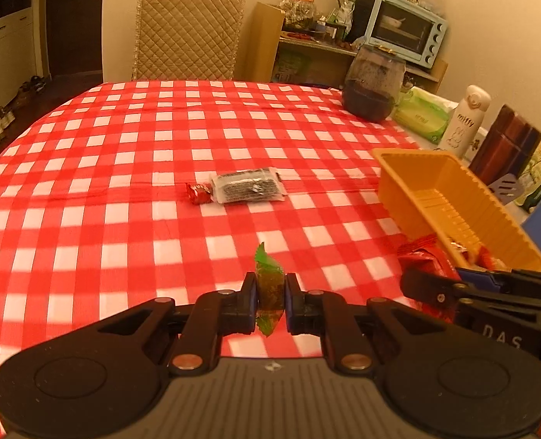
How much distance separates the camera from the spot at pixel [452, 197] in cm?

41.7

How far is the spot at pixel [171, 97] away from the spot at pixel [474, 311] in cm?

55.4

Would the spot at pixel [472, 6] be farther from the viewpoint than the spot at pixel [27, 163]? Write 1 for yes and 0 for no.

1

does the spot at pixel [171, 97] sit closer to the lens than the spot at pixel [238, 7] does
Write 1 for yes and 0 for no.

1

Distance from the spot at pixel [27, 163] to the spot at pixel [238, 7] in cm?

97.8

